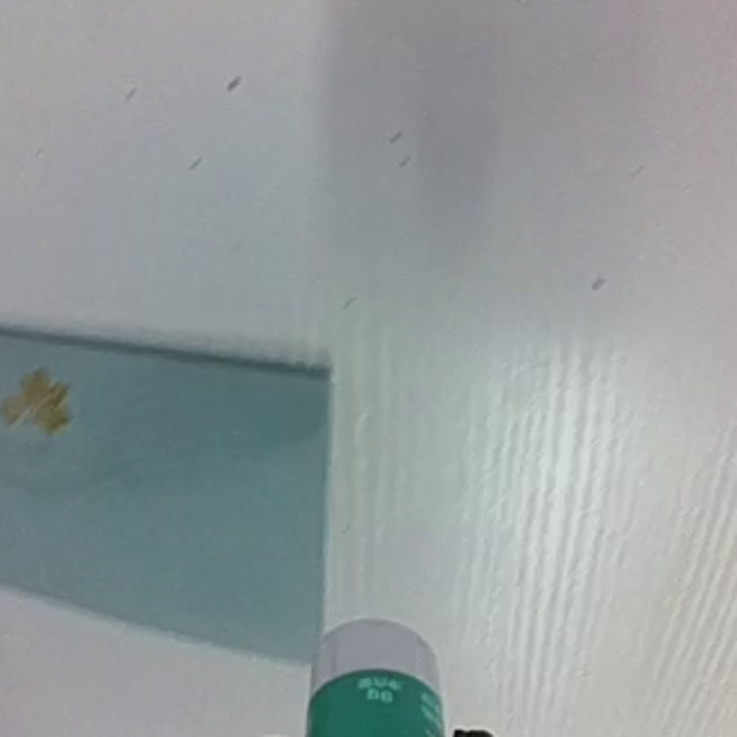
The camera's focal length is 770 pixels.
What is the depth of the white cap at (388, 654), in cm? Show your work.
Real size ≈ 1.8 cm
Edges: (316, 656), (432, 654)
Apparent size = √((432 − 316)² + (656 − 654)²) = 116 px
Distance from the camera = focal length × real size ÷ apparent size = 770 × 1.8 ÷ 116 = 11.9 cm
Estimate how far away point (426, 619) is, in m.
0.25
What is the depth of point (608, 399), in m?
0.21
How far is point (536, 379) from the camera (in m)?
0.22
